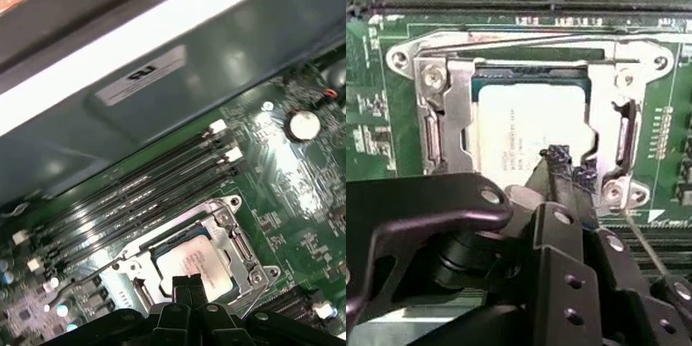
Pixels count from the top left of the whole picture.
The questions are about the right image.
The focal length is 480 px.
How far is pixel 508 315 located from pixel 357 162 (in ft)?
0.429

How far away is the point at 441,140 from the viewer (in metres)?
0.185

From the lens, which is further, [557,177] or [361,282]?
[557,177]

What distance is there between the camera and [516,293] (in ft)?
0.324

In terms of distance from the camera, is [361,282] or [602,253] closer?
[361,282]

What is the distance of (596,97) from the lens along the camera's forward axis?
0.575ft

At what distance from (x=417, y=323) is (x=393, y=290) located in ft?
0.443

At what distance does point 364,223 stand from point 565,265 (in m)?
0.039

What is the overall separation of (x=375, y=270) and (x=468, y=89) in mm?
96

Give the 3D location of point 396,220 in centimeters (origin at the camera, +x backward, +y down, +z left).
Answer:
(-8.8, 0.9, 2.3)

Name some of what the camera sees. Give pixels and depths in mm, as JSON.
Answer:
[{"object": "cpu cover", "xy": [441, 109], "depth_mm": 182}]

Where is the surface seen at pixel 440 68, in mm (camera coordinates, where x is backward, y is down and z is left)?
(-173, -36, 28)

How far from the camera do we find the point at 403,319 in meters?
0.223

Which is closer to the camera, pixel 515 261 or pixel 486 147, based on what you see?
pixel 515 261

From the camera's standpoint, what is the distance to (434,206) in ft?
0.322

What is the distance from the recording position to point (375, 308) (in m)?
0.092

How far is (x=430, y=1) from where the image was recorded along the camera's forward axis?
16.6 centimetres

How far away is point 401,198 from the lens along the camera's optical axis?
0.313 feet
